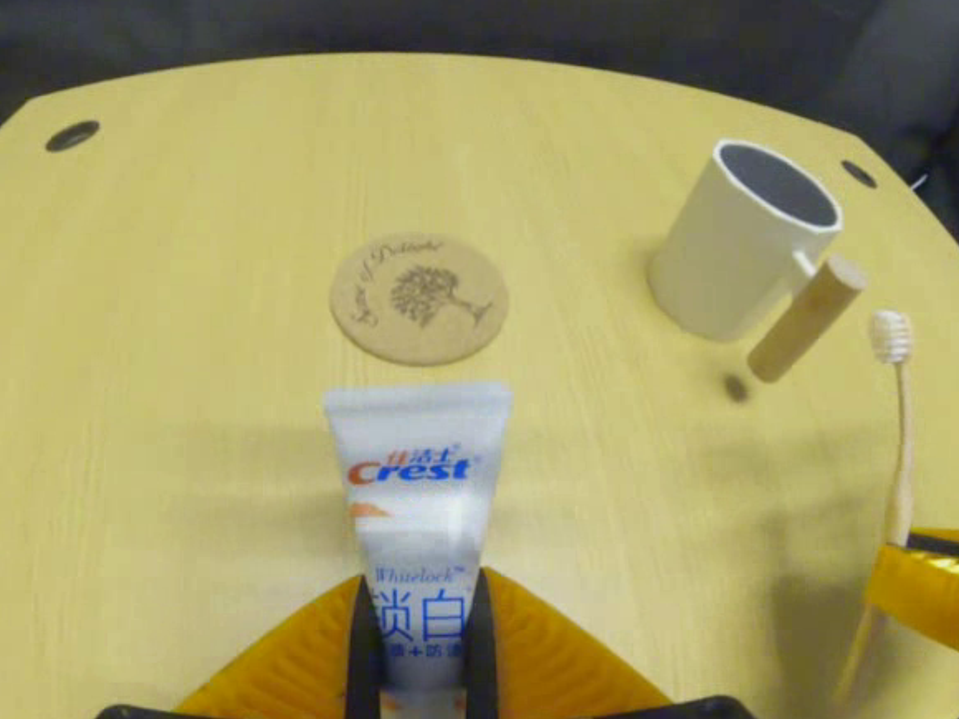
### If we want the white cup and the white toothpaste less likely to touch, which way should the white toothpaste be nudged sideways in the picture, right or left?
Left.

### Cutting a taut straight cable from the camera to each object, which object, the white cup or the white toothpaste, gets the longer cable?
The white cup.

### Would the white cup need a longer hook than the white toothpaste to pull it in to the camera?
Yes.

### Pulling the white cup toward the side edge of the photo it's farthest from: right or left?
Left.

